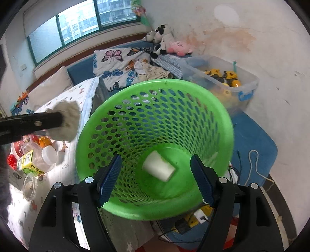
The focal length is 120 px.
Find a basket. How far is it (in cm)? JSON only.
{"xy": [155, 83], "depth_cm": 26.4}
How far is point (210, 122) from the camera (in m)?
0.203
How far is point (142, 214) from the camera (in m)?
0.102
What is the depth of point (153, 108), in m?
0.311
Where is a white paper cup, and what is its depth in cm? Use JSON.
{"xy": [159, 167], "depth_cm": 31.0}
